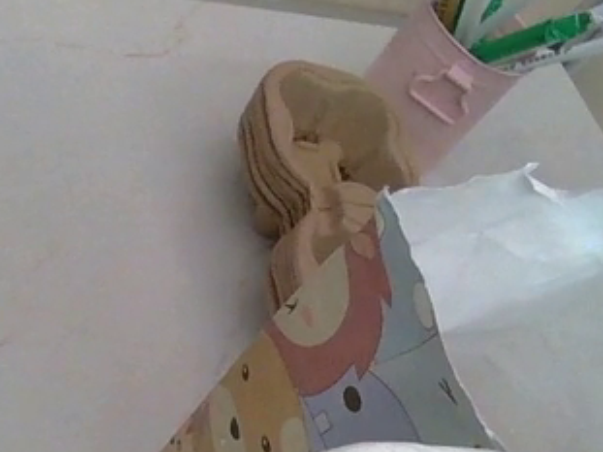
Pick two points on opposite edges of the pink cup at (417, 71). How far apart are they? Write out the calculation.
Physical size ≈ 8.4 cm
Edges: (388, 43), (472, 125)
Apparent size = √((472 − 388)² + (125 − 43)²) = 117 px
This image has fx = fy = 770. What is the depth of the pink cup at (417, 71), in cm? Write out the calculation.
Depth = focal length × physical size / apparent size = 770 × 8.4 / 117 = 55.3 cm
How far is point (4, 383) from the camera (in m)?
0.383
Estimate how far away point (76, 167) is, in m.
0.468
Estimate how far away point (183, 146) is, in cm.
51.3
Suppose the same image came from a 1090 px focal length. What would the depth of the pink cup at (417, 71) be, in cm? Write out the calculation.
Depth = focal length × physical size / apparent size = 1090 × 8.4 / 117 = 78.3 cm
